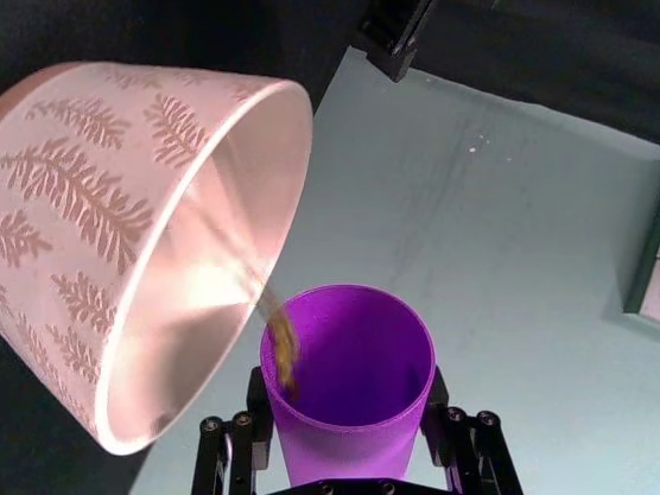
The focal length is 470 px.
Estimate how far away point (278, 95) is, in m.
0.154
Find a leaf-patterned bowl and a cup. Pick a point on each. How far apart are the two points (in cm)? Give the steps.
Leaf-patterned bowl: at (119, 198), depth ≈ 11.2 cm
Cup: at (375, 375), depth ≈ 16.4 cm
Gap across the image ≈ 9.2 cm
Depth gap = 16.4 − 11.2 = 5.2 cm
Total distance = √(gap across the image² + depth gap²) = √(9.2² + 5.2²) = 10.6 cm
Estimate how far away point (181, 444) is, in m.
0.715
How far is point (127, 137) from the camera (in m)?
0.120
